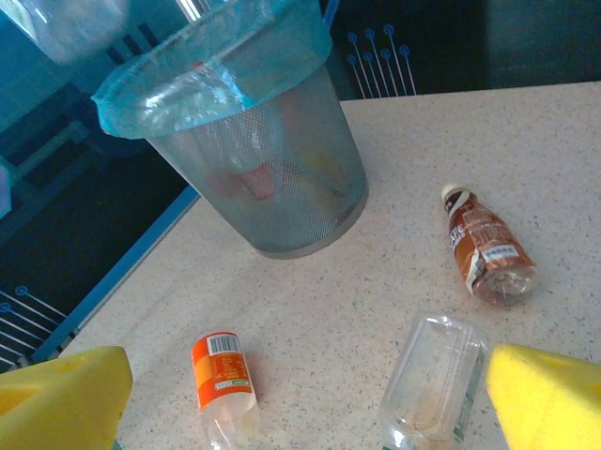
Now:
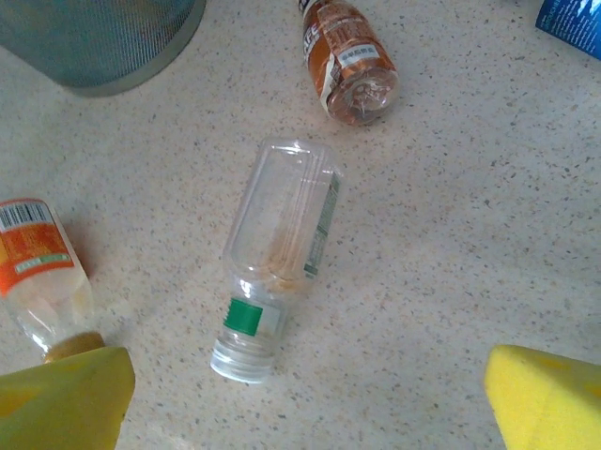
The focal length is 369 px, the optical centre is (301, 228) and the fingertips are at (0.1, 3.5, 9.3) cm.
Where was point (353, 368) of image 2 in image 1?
out of view
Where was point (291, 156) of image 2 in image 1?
[441, 328]
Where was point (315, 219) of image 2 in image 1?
[464, 387]
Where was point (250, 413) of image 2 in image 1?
out of view
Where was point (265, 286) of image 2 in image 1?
[410, 443]
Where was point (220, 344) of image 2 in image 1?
out of view
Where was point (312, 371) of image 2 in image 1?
out of view
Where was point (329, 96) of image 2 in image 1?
[474, 281]
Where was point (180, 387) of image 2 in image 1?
out of view
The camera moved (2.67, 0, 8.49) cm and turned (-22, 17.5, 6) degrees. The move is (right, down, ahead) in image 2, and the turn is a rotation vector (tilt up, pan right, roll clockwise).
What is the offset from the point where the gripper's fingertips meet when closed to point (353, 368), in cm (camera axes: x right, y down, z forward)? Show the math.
Same point in image 1: out of view, so can't triangulate
Estimated depth ≈ 25.1 cm
Right of the camera = (x - centre x) · depth / focal length = (353 - 301) · 25.1 / 369 = 3.5 cm
Down from the camera = (y - centre y) · depth / focal length = (368 - 228) · 25.1 / 369 = 9.5 cm
Offset = (right, down, depth) - fingertips = (3.5, 9.5, 25.1) - (0.1, 3.5, 9.3) = (3.4, 6.0, 15.8) cm
If I closed now, would that point be between the fingertips? no
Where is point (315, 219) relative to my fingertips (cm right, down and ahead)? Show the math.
Same point in image 1: (464, 387)
Lens distortion: small
With the camera's turn undone = (464, 387) rotated by (22, -17.5, -6) degrees = (341, 220)
Parallax in x = 341 - 315 = 26 px
Pixels from centre = 341 - 301 = 40 px
Depth = (focal length · move right - pixels from centre · move ahead) / parallax = (369 · 2.67 - 40 · 8.49) / 26 = (985.23 - 339.6) / 26 = 645.63 / 26 = 24.8 cm
Right of the camera = (x - centre x) · depth / focal length = (315 - 301) · 24.8 / 369 = 0.9 cm
Down from the camera = (y - centre y) · depth / focal length = (219 - 228) · 24.8 / 369 = -0.6 cm
Offset = (right, down, depth) - fingertips = (0.9, -0.6, 24.8) - (0.1, 3.5, 9.3) = (0.8, -4.1, 15.5) cm
If I closed now, would that point be between the fingertips? no
